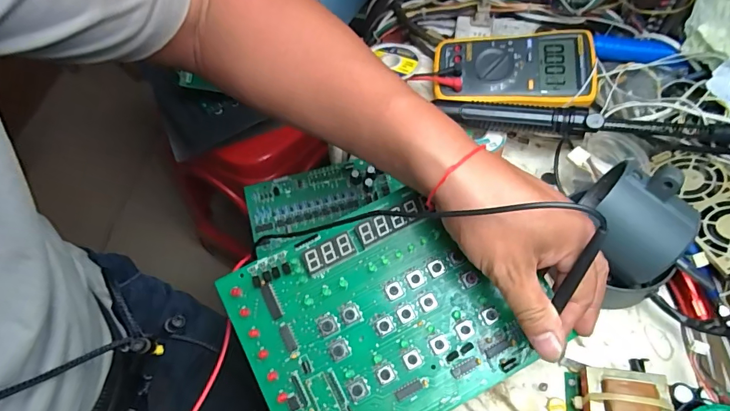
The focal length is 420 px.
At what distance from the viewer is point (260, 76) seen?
0.295 m

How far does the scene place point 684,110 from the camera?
1.341 ft

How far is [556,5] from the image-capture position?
56.0 centimetres

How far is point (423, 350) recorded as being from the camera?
0.299 m

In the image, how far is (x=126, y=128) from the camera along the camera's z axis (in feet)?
5.049

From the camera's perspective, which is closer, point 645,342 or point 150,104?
point 645,342

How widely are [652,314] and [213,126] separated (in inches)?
25.71

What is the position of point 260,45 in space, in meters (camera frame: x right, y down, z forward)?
(-0.066, -0.102, 0.285)

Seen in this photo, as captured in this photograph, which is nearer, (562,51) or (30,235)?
(30,235)

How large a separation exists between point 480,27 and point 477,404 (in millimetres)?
484

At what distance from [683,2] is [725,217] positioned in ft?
1.055

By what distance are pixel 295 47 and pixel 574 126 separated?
0.279 meters

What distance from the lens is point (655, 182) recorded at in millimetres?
300

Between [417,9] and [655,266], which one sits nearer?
[655,266]

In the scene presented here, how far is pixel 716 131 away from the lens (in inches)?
14.82

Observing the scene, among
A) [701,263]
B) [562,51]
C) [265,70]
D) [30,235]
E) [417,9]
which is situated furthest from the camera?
[417,9]

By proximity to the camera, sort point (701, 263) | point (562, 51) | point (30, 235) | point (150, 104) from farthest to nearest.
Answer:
point (150, 104)
point (562, 51)
point (701, 263)
point (30, 235)

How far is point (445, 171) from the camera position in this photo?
0.804 feet

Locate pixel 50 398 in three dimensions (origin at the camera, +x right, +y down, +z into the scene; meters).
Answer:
(-0.205, 0.128, 0.293)

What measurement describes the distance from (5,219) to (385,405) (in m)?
0.247

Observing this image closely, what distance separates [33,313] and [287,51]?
219 millimetres

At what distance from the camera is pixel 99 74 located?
4.974ft

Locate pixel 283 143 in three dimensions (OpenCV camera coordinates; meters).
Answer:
(-0.137, -0.104, 0.751)
